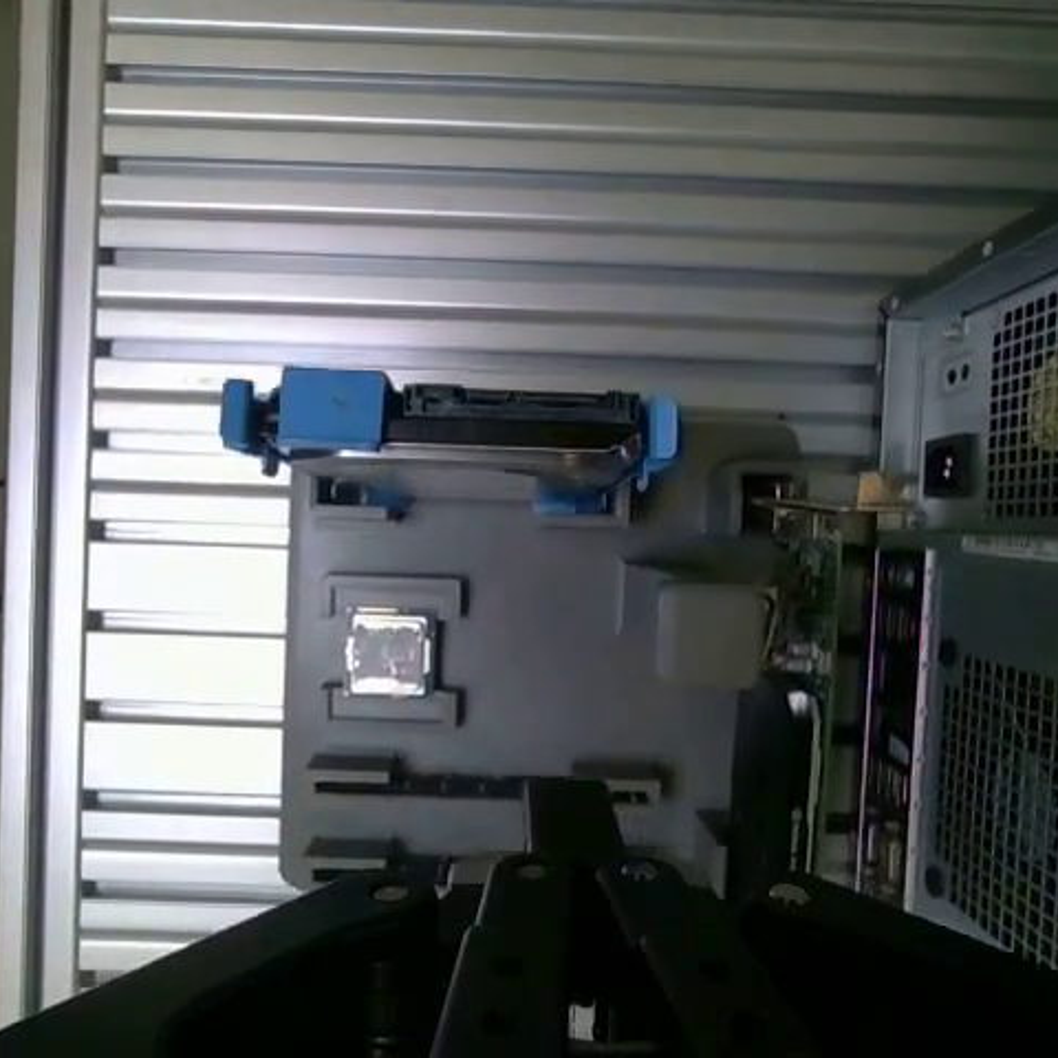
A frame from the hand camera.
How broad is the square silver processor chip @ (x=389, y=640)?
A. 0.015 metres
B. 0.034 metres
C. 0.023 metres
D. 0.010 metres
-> B
